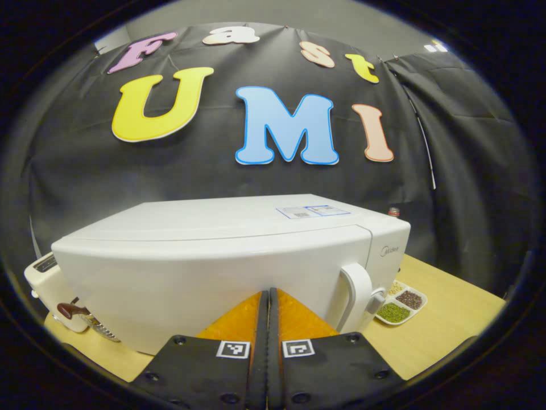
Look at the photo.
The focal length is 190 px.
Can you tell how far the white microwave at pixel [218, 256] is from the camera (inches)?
4.9 in
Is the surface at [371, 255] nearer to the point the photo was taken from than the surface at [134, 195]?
yes
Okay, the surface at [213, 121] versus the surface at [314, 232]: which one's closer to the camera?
the surface at [314, 232]
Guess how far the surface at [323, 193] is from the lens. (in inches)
23.0 in
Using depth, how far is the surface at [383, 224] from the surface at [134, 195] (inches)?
22.7 in
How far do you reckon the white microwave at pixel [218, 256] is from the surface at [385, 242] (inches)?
6.7 in
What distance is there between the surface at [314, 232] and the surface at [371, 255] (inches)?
2.8 in
